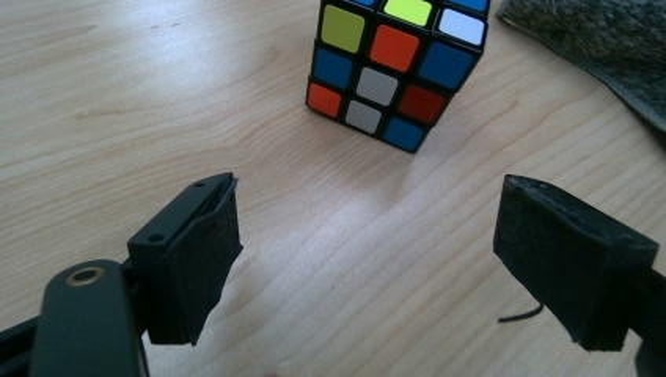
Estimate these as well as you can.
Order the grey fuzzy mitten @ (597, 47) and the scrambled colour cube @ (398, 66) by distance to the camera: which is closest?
That would be the scrambled colour cube.
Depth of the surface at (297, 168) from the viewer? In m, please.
Close to 0.145 metres.
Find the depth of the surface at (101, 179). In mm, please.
It's roughly 132 millimetres from the lens.
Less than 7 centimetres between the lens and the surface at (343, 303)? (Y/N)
N
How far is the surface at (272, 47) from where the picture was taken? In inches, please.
The camera is 7.2 inches from the surface at (272, 47).
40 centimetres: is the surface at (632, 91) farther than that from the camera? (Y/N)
N
